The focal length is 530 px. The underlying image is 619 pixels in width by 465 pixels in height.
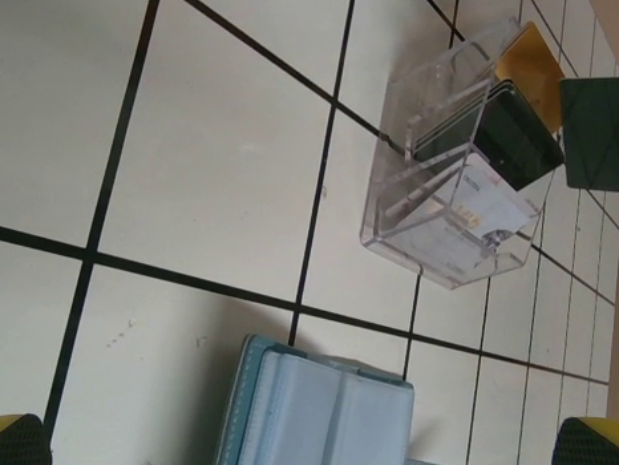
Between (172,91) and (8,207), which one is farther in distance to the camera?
(172,91)

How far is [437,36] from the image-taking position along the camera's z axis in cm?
33.0

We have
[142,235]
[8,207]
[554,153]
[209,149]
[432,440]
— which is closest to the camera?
[8,207]

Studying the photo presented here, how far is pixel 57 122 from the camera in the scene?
15.6 cm

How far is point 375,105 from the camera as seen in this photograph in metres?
0.279

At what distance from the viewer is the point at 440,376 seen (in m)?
0.333

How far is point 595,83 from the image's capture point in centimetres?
24.3

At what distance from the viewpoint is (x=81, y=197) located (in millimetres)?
161

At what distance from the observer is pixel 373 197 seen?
0.273 meters

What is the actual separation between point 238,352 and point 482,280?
23.1 cm

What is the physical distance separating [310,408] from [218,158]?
4.08 inches

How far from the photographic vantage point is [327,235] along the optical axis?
0.250 metres

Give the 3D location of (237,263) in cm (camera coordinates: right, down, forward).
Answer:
(-2.9, 1.3, 20.8)

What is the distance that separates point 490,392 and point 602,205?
0.349m

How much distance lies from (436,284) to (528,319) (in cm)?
16.4

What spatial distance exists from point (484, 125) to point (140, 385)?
7.81 inches

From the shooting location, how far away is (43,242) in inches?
6.00

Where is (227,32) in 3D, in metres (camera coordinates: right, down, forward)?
(-0.032, -0.078, 0.206)

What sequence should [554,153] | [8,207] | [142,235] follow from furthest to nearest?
[554,153]
[142,235]
[8,207]

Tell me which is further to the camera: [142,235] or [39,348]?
[142,235]

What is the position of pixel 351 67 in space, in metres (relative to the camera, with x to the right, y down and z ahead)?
(0.021, -0.082, 0.265)
